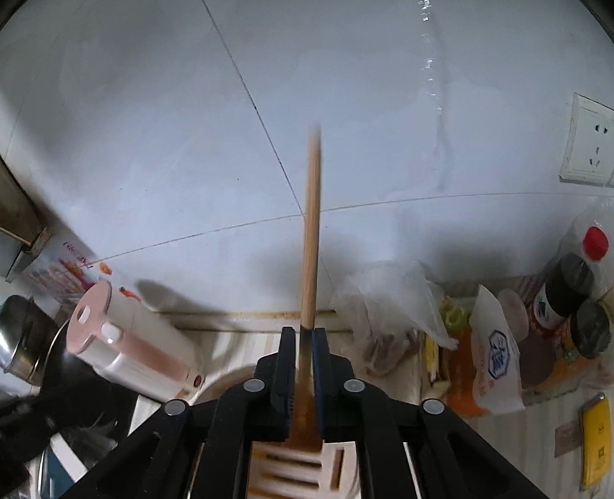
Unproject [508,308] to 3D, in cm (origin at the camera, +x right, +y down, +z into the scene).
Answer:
(26.0, 7.0, 24.7)

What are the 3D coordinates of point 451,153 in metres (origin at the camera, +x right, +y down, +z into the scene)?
(0.107, -0.074, 0.160)

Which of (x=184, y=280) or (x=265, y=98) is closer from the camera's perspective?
(x=265, y=98)

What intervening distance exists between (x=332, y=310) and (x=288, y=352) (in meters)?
0.271

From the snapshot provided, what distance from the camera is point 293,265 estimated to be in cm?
25.9

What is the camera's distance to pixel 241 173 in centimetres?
18.1

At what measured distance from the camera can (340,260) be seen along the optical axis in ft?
0.843

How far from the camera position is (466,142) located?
0.497 feet

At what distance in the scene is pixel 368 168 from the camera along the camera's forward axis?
0.175 meters

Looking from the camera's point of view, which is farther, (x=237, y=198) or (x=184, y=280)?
(x=184, y=280)

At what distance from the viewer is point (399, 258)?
245mm

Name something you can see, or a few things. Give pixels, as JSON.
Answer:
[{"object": "long wooden handle", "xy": [313, 237]}, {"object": "steel pot", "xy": [16, 336]}, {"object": "yellow card", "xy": [595, 445]}]

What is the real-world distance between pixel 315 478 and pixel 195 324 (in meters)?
0.398

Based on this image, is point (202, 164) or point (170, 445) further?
point (202, 164)

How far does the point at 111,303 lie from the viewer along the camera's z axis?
267 millimetres

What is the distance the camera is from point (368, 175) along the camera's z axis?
18.1cm

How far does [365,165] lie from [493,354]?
0.649 ft

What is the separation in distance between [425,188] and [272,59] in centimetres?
14.5
